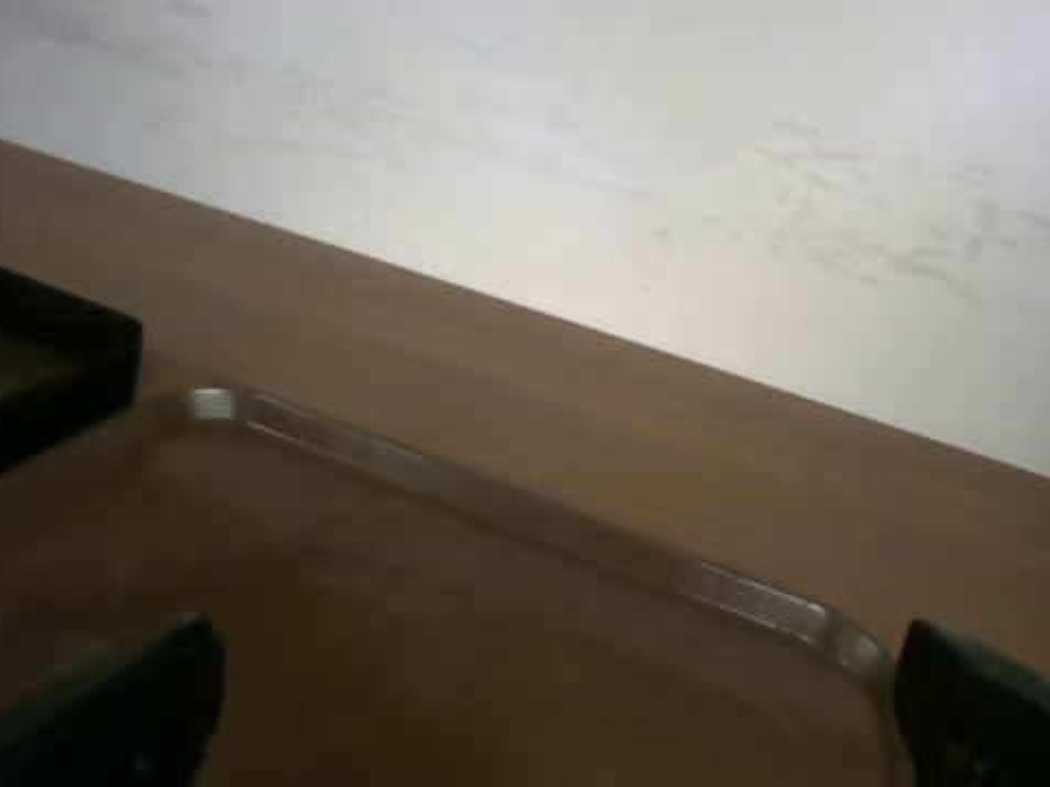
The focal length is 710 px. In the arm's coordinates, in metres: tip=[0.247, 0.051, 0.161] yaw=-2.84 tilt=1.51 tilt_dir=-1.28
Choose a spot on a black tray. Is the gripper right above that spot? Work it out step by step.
Black tray: pixel (49, 346)
Spot straight below the gripper: below the picture
Error right in the picture: about -0.275 m
Error up in the picture: about 0.309 m
Picture right, in the arm's axes = (cos(yaw), sin(yaw)) = (cos(-2.84), sin(-2.84)) = (-0.955, -0.297)
Picture up, in the arm's axes = (-sin(yaw), cos(yaw)) = (0.297, -0.955)
Move = error right * picture right + error up * picture up = -0.275 * (-0.955, -0.297) + 0.309 * (0.297, -0.955) = (0.354, -0.213) m
Target = tip + move = (0.247, 0.051) + (0.354, -0.213) = (0.601, -0.162) m
Distance to move = sqrt(0.354^2 + (-0.213)^2) = 0.413 m
Lined up (within 0.02 m)? 0.413 >= 0.02, so no
